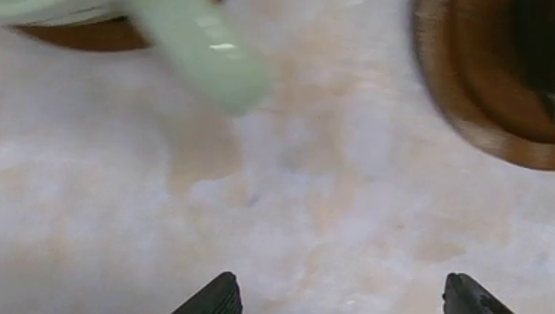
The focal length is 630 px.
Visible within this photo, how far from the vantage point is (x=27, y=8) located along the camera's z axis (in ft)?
0.441

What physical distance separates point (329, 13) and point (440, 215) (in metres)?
0.087

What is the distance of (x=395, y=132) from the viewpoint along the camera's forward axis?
235mm

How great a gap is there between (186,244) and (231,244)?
17mm

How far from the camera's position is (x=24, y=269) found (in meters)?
0.244

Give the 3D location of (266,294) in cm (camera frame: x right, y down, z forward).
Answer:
(-0.4, 5.4, 24.6)

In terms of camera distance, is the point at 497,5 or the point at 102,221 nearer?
the point at 497,5

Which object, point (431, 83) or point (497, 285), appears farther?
point (497, 285)

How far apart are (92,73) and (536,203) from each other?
17.3 cm

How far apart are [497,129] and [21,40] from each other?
0.171 metres

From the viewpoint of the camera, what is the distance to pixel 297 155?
237 mm

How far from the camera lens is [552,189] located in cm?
23.9

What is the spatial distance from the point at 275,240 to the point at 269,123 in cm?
4.5

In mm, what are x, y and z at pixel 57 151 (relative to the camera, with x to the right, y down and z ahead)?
(-78, -2, 236)

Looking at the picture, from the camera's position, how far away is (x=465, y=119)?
0.226m

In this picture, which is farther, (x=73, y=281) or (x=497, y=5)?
(x=73, y=281)

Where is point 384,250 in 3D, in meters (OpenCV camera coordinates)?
(0.042, 0.037, 0.243)

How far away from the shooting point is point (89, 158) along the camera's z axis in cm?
23.7

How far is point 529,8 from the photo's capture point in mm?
207

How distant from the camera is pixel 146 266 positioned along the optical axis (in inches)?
9.59

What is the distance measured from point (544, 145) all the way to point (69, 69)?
173mm
